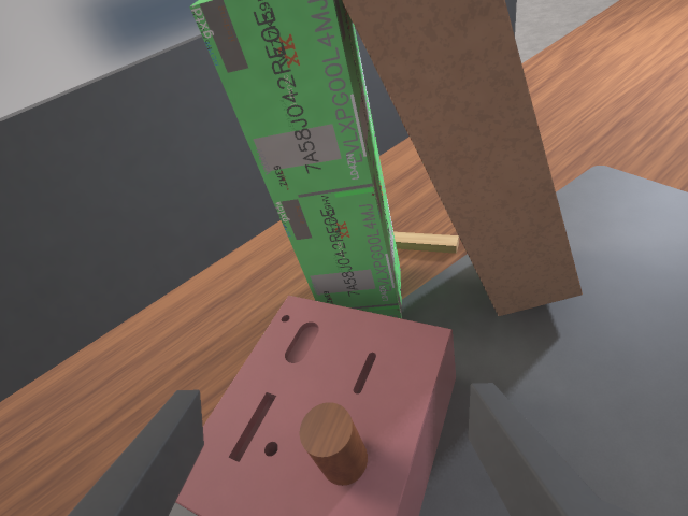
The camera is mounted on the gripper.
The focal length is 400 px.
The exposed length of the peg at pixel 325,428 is 1.2 inches.
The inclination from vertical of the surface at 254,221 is 0 deg.
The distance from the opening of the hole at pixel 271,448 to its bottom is 0.3 inches.
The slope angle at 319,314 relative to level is 0 deg.
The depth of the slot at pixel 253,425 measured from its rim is 0.2 inches.
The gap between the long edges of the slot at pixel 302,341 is 0.5 inches.
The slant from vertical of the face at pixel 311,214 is 0 deg.
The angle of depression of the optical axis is 42 deg.
